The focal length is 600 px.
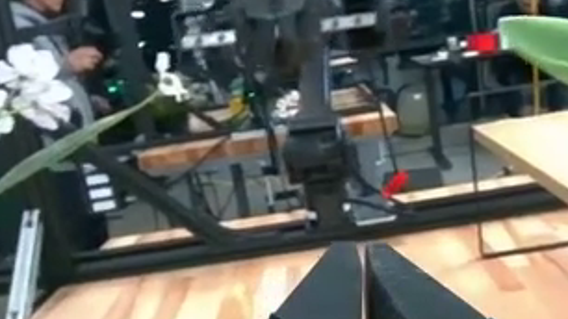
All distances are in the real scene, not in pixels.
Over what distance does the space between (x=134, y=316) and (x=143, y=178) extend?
211mm

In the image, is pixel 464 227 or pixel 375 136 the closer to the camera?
pixel 464 227

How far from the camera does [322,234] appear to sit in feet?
2.50

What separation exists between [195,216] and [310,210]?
15.3 cm

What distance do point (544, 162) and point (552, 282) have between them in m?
0.18

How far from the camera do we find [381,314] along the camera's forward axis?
0.280ft

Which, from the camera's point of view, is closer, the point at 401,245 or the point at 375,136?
the point at 401,245

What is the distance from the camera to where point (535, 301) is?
0.53 m

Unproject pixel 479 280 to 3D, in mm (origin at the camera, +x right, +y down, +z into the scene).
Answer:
(196, 121, 589)

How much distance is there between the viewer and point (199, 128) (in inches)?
76.24

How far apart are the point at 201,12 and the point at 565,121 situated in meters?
0.36

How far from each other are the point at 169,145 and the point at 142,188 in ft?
3.42

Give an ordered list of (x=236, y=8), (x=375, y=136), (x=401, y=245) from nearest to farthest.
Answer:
(x=236, y=8) → (x=401, y=245) → (x=375, y=136)

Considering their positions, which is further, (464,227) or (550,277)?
(464,227)

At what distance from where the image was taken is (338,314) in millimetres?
75

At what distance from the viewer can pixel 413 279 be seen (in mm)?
87

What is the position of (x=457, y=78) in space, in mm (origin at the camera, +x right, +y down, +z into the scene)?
(1083, -502, 3703)

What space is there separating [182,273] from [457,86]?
3.25 meters

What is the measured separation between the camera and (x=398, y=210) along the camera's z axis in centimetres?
77.9

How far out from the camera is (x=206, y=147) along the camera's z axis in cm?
172.5

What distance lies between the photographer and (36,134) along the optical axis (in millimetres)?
757

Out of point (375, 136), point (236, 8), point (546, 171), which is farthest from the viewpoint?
point (375, 136)

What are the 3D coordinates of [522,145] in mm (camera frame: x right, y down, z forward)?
(202, -12, 499)
